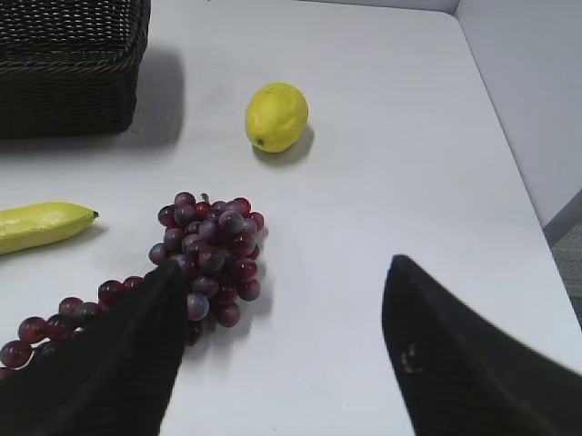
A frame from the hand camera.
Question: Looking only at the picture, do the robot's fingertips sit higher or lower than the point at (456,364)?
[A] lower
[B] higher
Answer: [B] higher

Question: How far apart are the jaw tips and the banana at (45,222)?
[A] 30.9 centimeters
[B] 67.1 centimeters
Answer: [A] 30.9 centimeters

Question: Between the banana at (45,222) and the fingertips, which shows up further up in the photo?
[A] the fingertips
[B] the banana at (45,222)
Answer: [B] the banana at (45,222)

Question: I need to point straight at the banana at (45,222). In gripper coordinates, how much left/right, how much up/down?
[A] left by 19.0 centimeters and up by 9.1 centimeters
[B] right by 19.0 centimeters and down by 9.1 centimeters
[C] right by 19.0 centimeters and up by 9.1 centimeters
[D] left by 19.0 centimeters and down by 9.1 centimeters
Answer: [D] left by 19.0 centimeters and down by 9.1 centimeters

